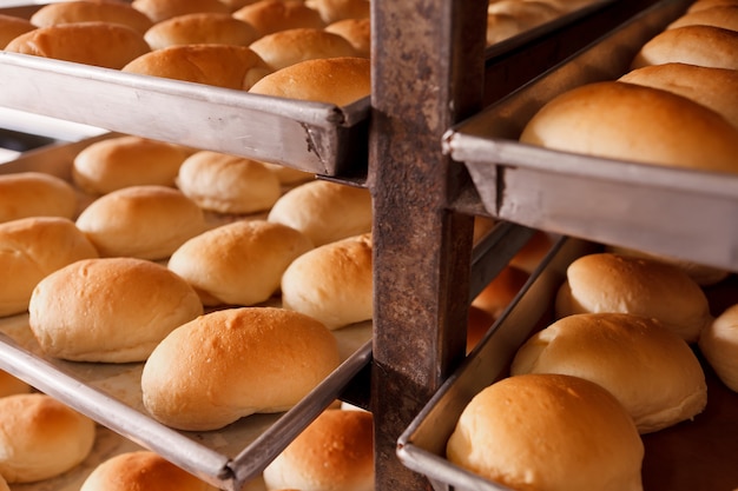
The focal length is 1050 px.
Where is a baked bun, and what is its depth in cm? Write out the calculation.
Pixel: (236, 366)
Edges: (144, 392), (335, 340)
Size in pixels = √((335 - 144)² + (392 - 340)²) = 198 px
Physical size ≈ 11.0 cm
Distance from the camera = focal length × physical size / size in pixels = 1050 × 11.0 / 198 = 58.3 cm
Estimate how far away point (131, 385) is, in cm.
62.0
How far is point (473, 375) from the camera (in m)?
0.566
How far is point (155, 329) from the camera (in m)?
0.647
